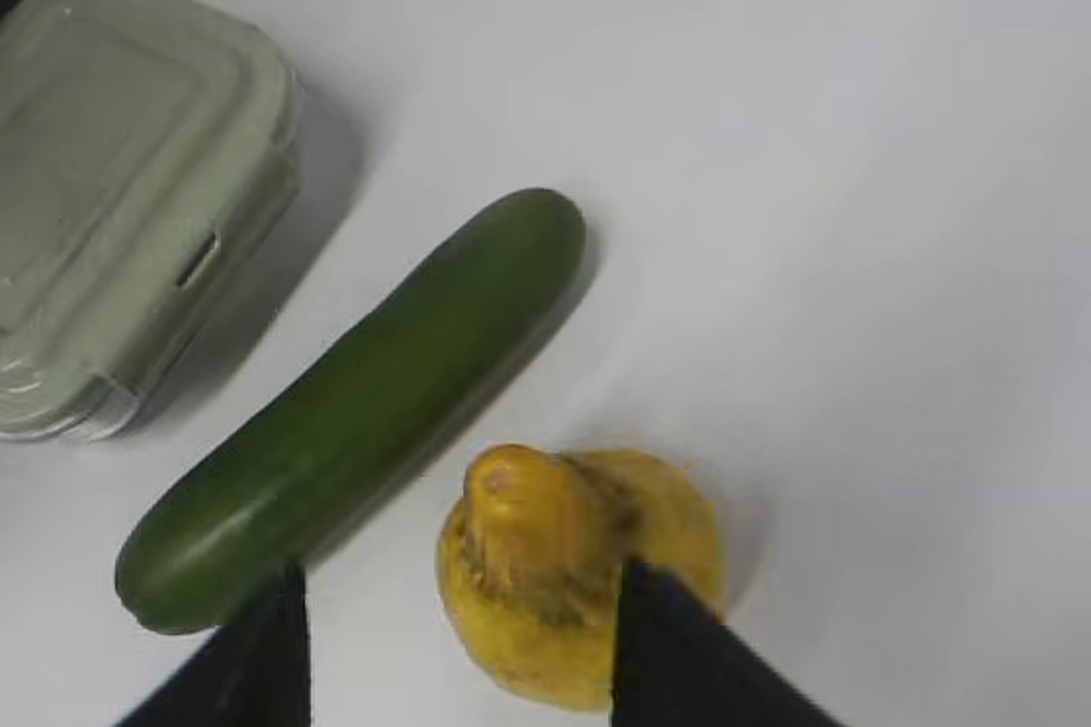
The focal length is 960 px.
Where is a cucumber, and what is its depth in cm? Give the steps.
Location: (358, 428)
Endpoints: (138, 621), (584, 219)
Apparent size = sqrt((584 - 138)^2 + (621 - 219)^2) = 600 px
Real size: about 17.4 cm
Depth = focal length * real size / apparent size = 960 * 17.4 / 600 = 27.8 cm
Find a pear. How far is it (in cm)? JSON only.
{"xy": [575, 569], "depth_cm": 21.2}
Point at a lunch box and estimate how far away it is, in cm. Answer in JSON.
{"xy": [55, 217], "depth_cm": 27.1}
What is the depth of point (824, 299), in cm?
30.1
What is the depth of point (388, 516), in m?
0.294
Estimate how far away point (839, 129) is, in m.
0.320
